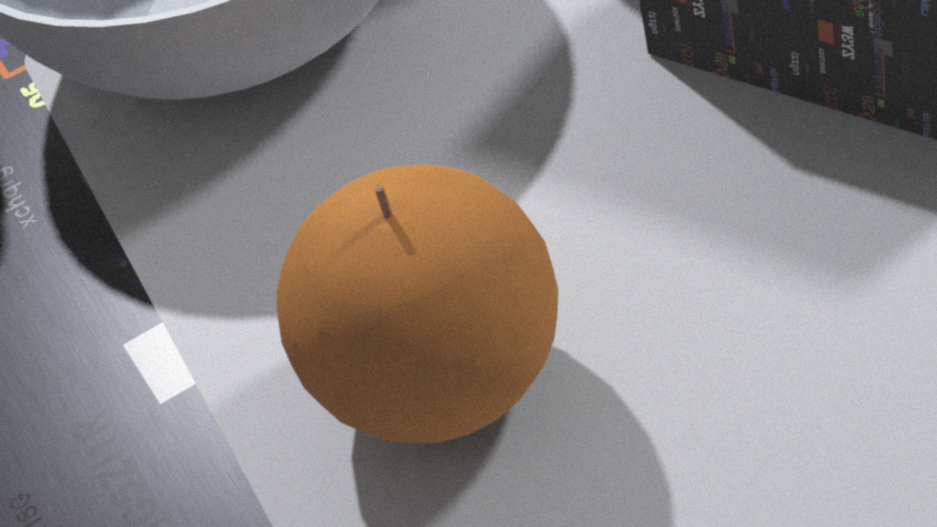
the spot at (159, 2) depth estimate: 25.9 in
the spot at (159, 2) to the spot at (107, 276) straight line: 5.3 in
the spot at (861, 211) to the spot at (547, 295) dist: 4.5 in
closest between the spot at (922, 522) and the spot at (159, 64): the spot at (922, 522)
3D distance between the spot at (159, 64) and the spot at (922, 522): 10.7 in
